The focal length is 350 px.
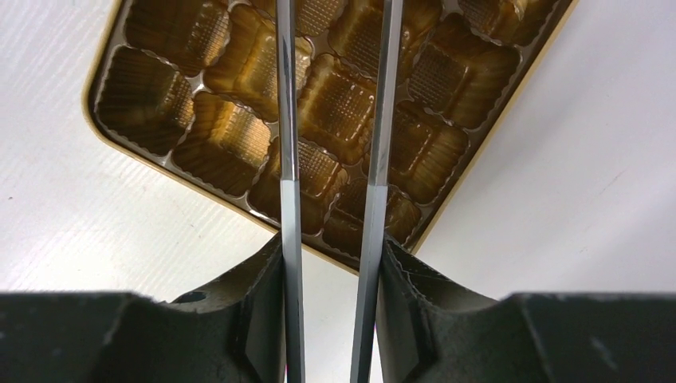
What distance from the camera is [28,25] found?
212mm

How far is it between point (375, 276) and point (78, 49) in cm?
23.4

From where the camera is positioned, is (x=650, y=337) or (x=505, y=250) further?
(x=505, y=250)

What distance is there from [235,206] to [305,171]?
56 mm

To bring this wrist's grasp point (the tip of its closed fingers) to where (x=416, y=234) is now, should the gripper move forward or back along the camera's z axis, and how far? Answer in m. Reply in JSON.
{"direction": "forward", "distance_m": 0.027}

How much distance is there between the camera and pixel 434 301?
7.0cm

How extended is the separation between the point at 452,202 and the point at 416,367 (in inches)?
7.03

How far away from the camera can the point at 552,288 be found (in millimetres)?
239

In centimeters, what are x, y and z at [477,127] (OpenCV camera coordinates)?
(6.8, -3.1, 16.5)

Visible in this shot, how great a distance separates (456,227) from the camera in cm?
23.2

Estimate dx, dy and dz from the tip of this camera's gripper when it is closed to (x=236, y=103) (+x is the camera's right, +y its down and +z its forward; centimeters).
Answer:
(-4.8, -6.1, 2.1)

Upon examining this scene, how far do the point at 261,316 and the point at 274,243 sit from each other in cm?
4.3

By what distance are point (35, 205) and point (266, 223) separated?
0.614 feet

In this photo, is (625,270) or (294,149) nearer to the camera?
(294,149)

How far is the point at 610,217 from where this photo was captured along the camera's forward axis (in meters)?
0.225

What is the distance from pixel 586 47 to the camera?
0.202 metres

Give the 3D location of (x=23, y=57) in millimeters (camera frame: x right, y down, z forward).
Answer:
(-197, -86, 216)

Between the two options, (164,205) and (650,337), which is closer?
(650,337)

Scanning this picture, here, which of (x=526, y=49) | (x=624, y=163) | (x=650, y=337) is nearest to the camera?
(x=650, y=337)

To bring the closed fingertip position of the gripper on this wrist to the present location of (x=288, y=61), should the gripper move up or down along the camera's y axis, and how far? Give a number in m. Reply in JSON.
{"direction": "up", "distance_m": 0.055}

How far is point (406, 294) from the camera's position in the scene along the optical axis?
0.249ft

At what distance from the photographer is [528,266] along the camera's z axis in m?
0.236

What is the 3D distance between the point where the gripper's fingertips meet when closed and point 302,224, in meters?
0.040

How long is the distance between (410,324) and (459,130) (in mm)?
126

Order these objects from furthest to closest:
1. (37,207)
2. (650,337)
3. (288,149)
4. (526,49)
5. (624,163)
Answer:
1. (37,207)
2. (624,163)
3. (526,49)
4. (288,149)
5. (650,337)

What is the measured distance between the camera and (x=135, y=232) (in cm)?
24.1

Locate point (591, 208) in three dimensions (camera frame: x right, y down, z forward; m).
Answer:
(0.168, 0.010, 0.225)
